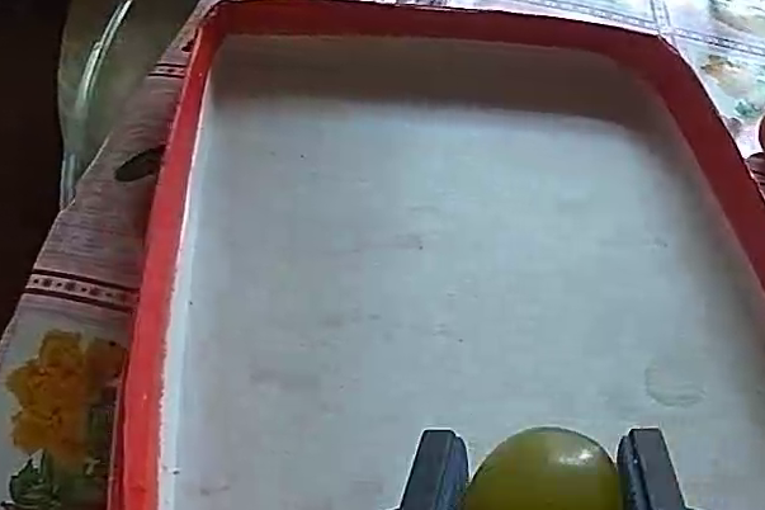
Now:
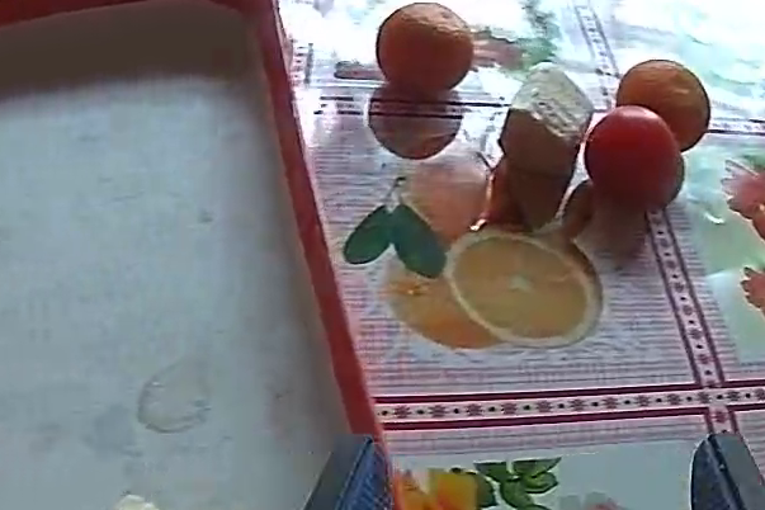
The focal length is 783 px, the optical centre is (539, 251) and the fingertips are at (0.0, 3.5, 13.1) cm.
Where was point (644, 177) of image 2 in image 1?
out of view
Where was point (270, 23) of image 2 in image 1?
[695, 93]
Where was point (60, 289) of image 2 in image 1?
[531, 279]
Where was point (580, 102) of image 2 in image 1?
out of view
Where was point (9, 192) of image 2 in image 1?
[456, 187]
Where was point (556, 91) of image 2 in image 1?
out of view
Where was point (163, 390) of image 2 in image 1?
[658, 373]
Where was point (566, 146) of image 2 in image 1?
out of view
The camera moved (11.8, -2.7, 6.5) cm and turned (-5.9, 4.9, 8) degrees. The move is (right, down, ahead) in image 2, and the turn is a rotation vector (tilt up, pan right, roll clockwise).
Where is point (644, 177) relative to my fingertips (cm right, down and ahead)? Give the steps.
In image 1: out of view, so can't triangulate
Depth ≈ 25.6 cm
Right of the camera = (x − centre x) × depth ÷ focal length = (644 − 539) × 25.6 ÷ 783 = 3.4 cm
Down from the camera = (y − centre y) × depth ÷ focal length = (177 − 251) × 25.6 ÷ 783 = -2.4 cm
From the fingertips = (right, down, depth) − fingertips = (3.4, -2.4, 25.6) − (0.0, 3.5, 13.1) = (3.4, -5.9, 12.5) cm
Between the fingers? no
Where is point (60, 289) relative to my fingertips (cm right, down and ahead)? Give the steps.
In image 1: (531, 279)
Lens distortion: too large to triangulate
Depth ≈ 19.8 cm
Right of the camera ≈ -14.0 cm
Down from the camera ≈ 1.1 cm
From the fingertips = (right, down, depth) − fingertips = (-14.0, 1.1, 19.8) − (0.0, 3.5, 13.1) = (-14.0, -2.4, 6.7) cm
Between the fingers? no
